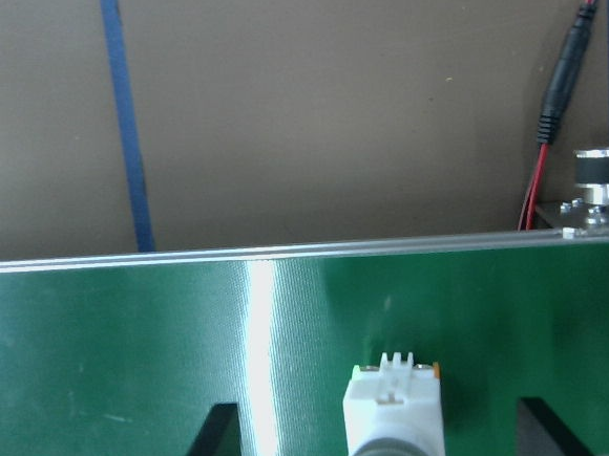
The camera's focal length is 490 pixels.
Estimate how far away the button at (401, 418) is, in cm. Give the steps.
Real span ≈ 3.2 cm
Edges: (344, 418), (442, 418)
Span in pixels = 442 - 344 = 98 px
Depth = focal length * real span / span in pixels = 490 * 3.2 / 98 = 16.0 cm
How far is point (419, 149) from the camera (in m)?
0.23
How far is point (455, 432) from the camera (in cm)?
18.0
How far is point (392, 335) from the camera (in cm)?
17.9
